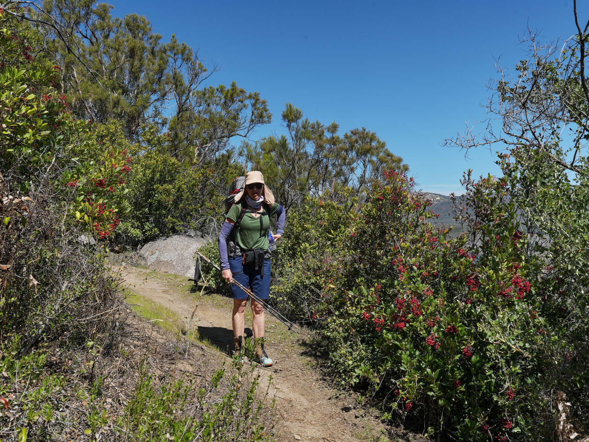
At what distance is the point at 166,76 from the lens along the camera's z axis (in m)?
19.7

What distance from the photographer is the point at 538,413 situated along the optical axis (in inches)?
83.9

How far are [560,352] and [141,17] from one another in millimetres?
24360

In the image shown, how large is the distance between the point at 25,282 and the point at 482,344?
10.4 ft

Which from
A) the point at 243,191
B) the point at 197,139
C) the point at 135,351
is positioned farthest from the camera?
the point at 197,139

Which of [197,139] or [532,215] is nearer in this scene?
[532,215]

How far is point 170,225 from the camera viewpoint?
1138cm

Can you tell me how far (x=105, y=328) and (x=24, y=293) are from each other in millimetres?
601

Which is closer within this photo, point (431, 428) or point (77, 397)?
point (77, 397)

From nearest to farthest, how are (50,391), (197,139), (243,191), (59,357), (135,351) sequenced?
(50,391), (59,357), (135,351), (243,191), (197,139)

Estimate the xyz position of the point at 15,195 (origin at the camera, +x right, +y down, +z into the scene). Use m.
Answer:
(-1.83, -0.17, 2.47)

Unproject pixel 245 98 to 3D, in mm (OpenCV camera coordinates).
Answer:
(-2352, -5893, 17732)

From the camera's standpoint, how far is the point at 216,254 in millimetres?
7820

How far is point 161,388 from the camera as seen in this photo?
224cm

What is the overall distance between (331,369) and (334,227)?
2394 mm

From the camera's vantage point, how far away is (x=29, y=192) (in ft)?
8.16

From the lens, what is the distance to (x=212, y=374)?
10.3ft

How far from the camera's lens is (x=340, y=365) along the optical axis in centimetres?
372

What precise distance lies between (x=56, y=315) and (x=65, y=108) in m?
1.95

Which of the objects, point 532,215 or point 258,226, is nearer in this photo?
point 532,215

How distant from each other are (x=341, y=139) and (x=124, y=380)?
16.5 meters

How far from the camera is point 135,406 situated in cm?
204

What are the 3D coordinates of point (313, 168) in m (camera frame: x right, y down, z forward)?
(0.77, -2.08, 14.39)
